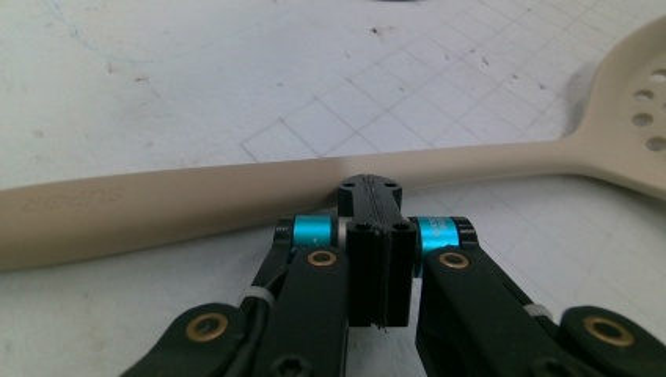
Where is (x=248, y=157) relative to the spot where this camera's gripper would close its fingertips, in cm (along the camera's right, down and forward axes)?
(-4.1, -1.9, 1.3)

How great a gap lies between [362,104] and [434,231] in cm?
8.5

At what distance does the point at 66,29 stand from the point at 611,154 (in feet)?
0.777

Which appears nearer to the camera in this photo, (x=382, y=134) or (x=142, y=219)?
(x=142, y=219)

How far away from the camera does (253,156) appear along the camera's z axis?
5.01 inches

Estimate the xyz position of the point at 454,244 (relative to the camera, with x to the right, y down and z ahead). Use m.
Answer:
(0.028, 0.013, 0.077)

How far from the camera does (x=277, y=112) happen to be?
0.140 meters

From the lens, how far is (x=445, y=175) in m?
0.115

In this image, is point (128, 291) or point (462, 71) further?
point (462, 71)

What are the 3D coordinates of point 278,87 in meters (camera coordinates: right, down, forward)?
(-0.024, -0.044, 0.148)

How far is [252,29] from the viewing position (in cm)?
16.8

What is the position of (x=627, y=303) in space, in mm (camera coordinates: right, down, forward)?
(98, 38, 112)

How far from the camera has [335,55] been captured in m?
0.164

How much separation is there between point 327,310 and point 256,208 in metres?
0.044

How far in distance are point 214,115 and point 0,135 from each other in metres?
0.073

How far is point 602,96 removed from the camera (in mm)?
148

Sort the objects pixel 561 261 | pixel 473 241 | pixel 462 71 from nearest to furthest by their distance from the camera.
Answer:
pixel 473 241 → pixel 561 261 → pixel 462 71

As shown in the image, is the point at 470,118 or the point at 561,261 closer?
the point at 561,261

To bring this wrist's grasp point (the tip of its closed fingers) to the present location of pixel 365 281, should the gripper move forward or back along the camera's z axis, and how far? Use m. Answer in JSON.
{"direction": "back", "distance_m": 0.037}

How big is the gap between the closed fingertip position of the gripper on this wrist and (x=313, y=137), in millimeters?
39

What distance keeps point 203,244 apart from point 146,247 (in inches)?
0.65

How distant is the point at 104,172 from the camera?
0.383 feet

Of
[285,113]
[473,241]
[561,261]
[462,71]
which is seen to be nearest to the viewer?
[473,241]

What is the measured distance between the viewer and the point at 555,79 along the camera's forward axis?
17.4 cm

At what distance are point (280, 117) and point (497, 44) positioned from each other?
130 millimetres

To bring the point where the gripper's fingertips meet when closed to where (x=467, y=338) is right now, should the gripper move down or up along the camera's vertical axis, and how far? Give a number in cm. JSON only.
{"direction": "down", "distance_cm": 1.6}

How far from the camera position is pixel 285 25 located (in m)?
0.173
